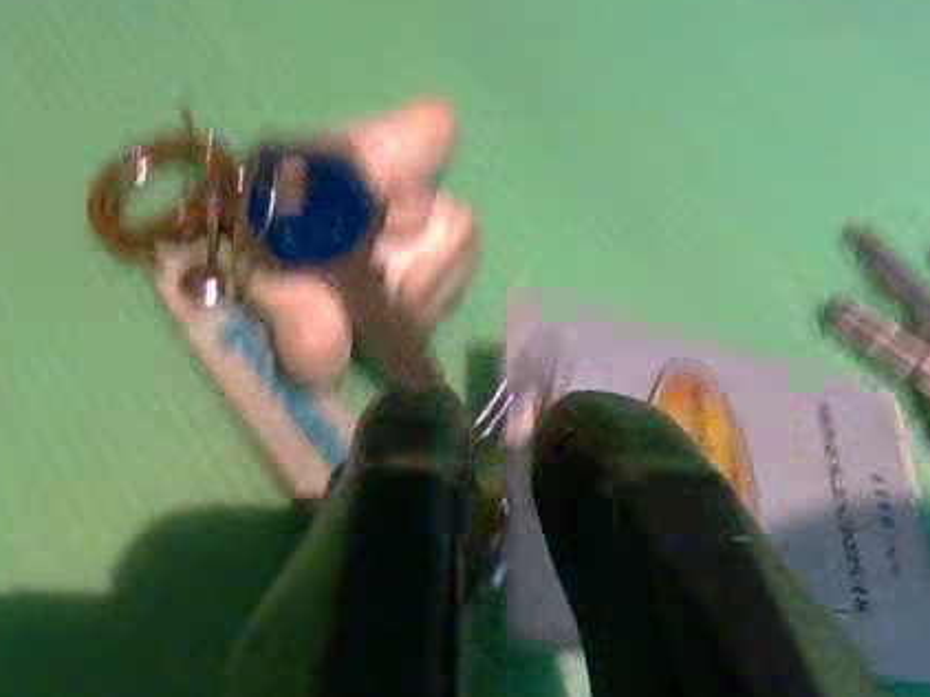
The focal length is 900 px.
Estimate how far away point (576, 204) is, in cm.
16.5
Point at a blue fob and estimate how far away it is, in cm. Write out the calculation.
Location: (309, 210)
Edge pixels: (247, 206), (380, 206)
Span in the image = 380 - 247 = 133 px
Real span: about 1.9 cm
Distance from the camera = focal length * real span / span in the image = 900 * 1.9 / 133 = 12.9 cm
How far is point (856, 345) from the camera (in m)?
0.159
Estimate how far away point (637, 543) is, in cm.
7.3
